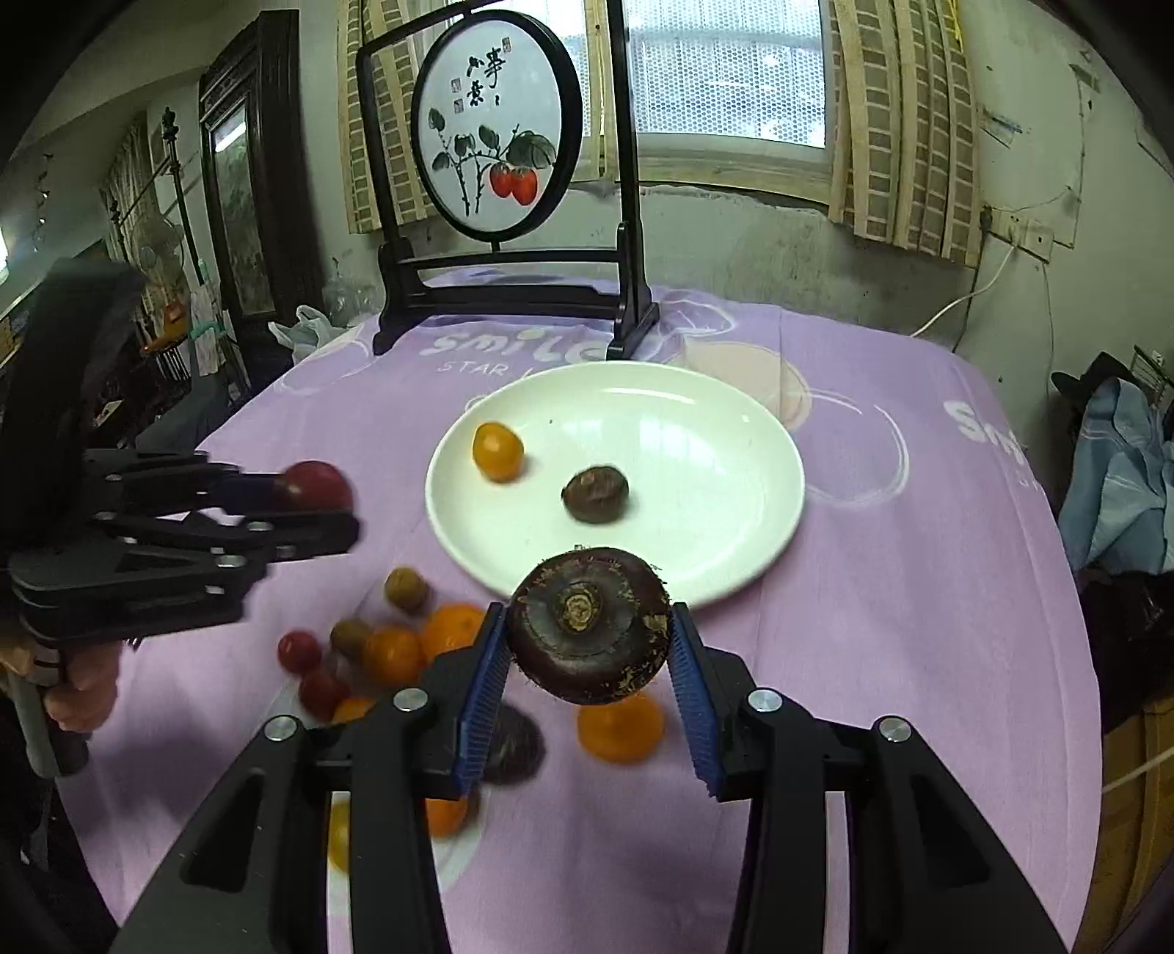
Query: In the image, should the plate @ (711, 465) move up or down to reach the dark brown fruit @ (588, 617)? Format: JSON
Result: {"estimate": "down"}
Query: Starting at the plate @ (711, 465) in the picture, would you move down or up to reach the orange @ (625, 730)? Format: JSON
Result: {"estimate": "down"}
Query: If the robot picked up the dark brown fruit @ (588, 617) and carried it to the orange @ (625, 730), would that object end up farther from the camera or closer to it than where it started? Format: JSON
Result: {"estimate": "farther"}
